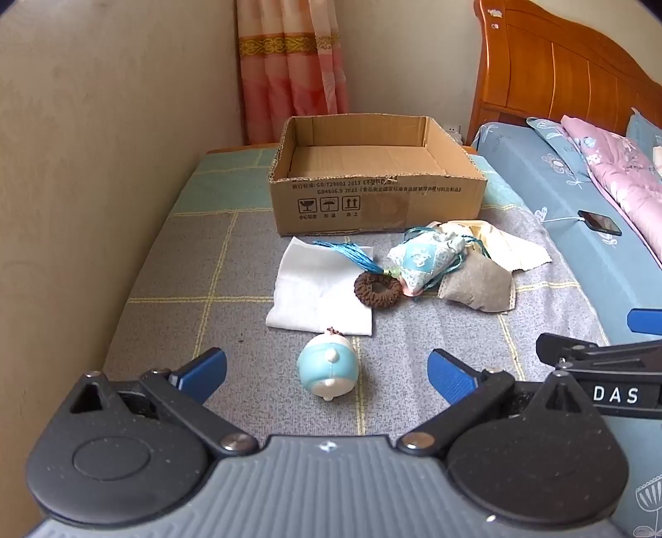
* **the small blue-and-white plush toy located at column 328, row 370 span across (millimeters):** 46
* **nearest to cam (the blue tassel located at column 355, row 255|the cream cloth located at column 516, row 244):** blue tassel
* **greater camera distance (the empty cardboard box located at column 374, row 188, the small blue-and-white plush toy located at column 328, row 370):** empty cardboard box
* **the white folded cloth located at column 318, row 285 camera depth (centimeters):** 30.9
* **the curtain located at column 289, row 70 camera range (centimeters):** 76.1
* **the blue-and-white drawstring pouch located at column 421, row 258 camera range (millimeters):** 283
